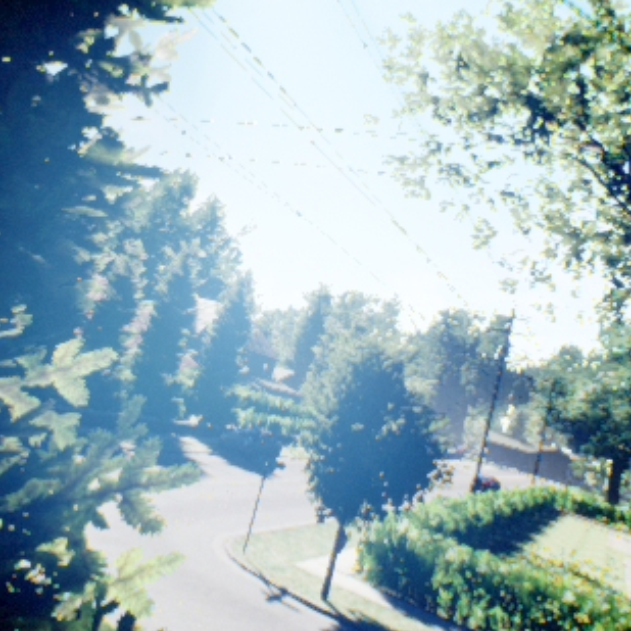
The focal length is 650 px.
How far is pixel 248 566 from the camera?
16.2 metres

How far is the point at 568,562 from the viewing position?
3362cm

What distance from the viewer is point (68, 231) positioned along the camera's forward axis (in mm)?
28265

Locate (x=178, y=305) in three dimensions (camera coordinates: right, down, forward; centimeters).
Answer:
(-783, -66, 3620)

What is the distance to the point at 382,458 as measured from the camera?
1527 centimetres

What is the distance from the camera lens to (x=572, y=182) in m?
25.5

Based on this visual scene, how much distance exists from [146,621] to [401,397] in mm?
7565

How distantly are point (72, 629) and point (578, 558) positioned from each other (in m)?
38.6

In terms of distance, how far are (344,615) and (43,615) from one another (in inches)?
544

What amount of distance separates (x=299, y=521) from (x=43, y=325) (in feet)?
45.2

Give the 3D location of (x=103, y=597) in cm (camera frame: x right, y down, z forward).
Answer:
(-119, 154, 364)

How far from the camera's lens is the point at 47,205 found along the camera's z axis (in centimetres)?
277

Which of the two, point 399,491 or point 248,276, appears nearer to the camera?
point 399,491

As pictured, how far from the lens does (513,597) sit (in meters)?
16.7

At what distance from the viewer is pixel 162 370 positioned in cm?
3620

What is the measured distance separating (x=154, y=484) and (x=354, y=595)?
15718 millimetres

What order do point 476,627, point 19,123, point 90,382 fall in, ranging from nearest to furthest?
point 19,123, point 476,627, point 90,382

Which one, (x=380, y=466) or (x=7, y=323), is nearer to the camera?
(x=380, y=466)

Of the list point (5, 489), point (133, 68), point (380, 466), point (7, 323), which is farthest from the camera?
point (7, 323)

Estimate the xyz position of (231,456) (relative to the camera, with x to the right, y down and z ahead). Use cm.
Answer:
(-465, 741, 3533)

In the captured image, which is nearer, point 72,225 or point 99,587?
point 99,587

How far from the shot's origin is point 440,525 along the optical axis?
22.9 metres

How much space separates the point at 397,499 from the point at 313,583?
11.1ft
